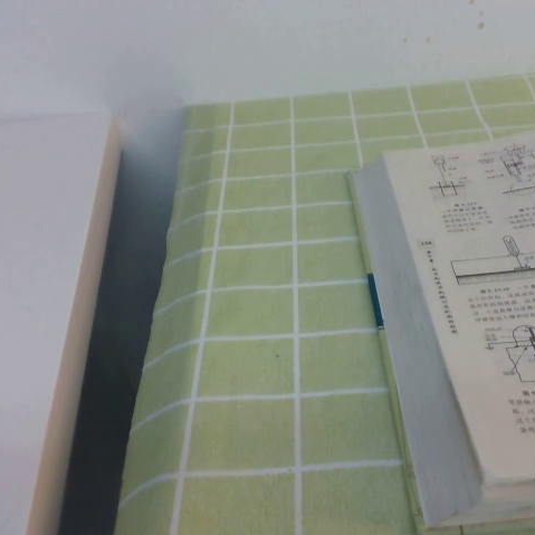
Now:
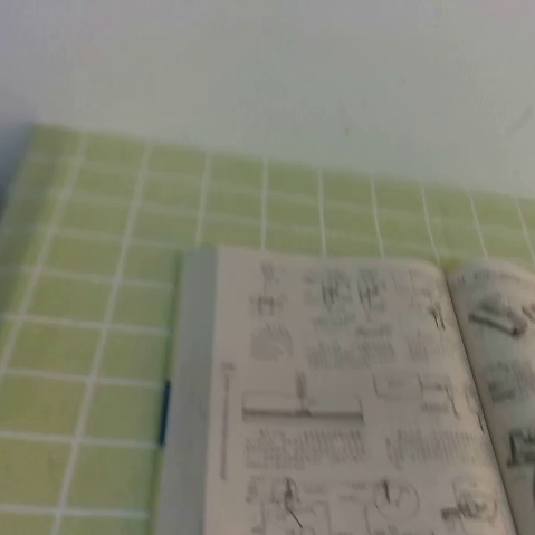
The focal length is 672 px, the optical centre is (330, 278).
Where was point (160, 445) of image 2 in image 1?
[379, 326]
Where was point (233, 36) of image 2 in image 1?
out of view
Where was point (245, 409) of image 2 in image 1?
[457, 274]
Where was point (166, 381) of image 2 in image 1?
[368, 275]
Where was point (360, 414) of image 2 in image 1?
out of view
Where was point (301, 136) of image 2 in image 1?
[438, 50]
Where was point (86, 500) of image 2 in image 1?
[319, 383]
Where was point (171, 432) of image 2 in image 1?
[387, 312]
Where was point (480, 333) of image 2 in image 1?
out of view
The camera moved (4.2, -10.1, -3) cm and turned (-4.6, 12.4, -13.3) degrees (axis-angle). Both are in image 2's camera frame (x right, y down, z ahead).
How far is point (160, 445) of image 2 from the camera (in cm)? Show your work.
Same point in image 1: (379, 326)
Lens distortion: small
Without the rotation = (379, 326) rotated by (4.6, -12.4, 13.3) degrees = (228, 266)
Shift in y = 266 - 445 = -179 px
Pixels from centre = 266 - 278 = -12 px
Depth = (focal length * move down - pixels from centre * move ahead) / shift = (672 * (-10.1) - (-12) * (-3)) / (-179) = (-6787.2 - 36) / (-179) = -6823.2 / (-179) = 38.1 cm
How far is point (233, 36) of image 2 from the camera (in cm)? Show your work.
Same point in image 1: out of view, so can't triangulate
Depth by eye ≈ 51.1 cm
